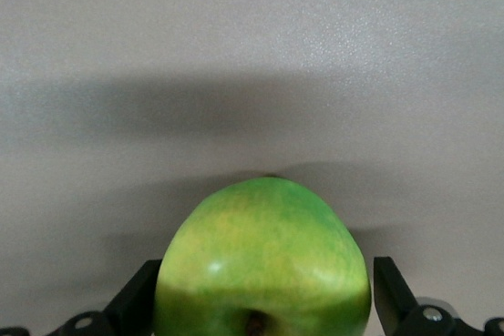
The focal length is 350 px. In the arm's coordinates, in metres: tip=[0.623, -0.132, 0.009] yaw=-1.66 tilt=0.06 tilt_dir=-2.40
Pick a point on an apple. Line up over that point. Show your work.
Apple: at (264, 274)
Spot straight below the gripper: (270, 265)
Gap right in the image ≈ 0.000 m
Gap up in the image ≈ 0.025 m, after correcting for the viewing angle (in raw pixels, the point is below the landing spot)
Image right, in the arm's axes = (cos(yaw), sin(yaw)) = (cos(-1.66), sin(-1.66)) = (-0.089, -0.996)
Image up, in the arm's axes = (-sin(yaw), cos(yaw)) = (0.996, -0.089)
Move = gap right × image right + gap up × image up = 0.000 × (-0.089, -0.996) + 0.025 × (0.996, -0.089) = (0.025, -0.002) m
Target = tip + move = (0.623, -0.132) + (0.025, -0.002) = (0.648, -0.134) m
Length of the move = √(0.025² + (-0.002)²) = 0.025 m
Lined up already (within 0.02 m)? 0.025 ≥ 0.02, so no
